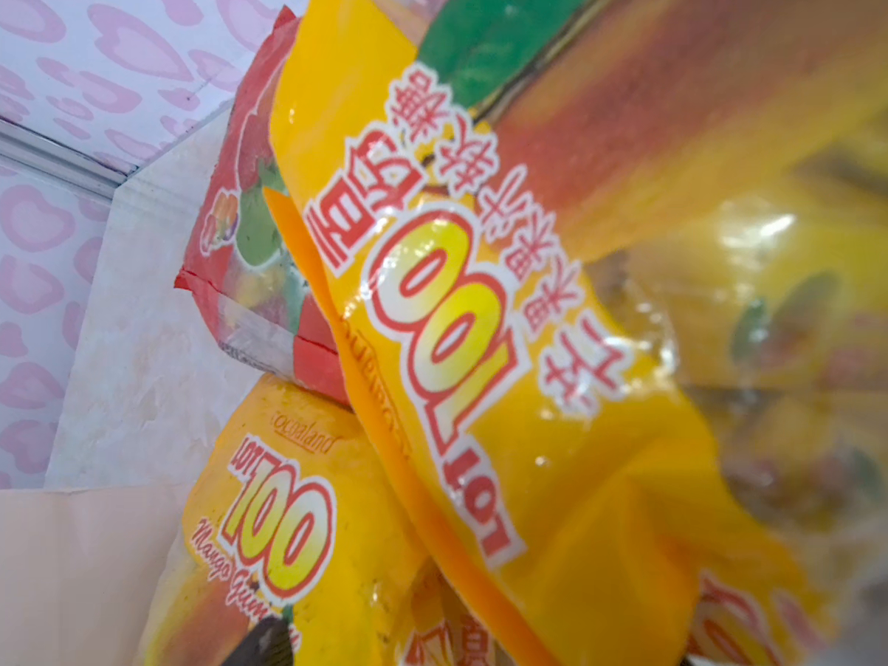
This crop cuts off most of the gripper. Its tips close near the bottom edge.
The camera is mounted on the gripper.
Input: by how far is the red fruit packet at (244, 281) above or below the gripper axis in the wrist cam image
Answer in millimeters. Answer in JSON. Positive means up.
Output: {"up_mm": 32}
Input: Is the mango packet at (299, 543) on the left or right of the gripper as seen in the photo? Answer in JSON.
Output: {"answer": "left"}
Input: Determine if the end effector, advanced 20 millimetres along its pointing direction, would still be short of the mango packet at (299, 543). Answer in JSON.
Output: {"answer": true}
Input: How far in front of the end effector tip, along its axis, is the red fruit packet at (244, 281) in millimeters? Answer in JSON.
Output: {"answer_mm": 109}
Input: Tell me which way, left or right, the TCP should go for the red fruit packet at (244, 281). Answer in JSON.
Output: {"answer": "left"}
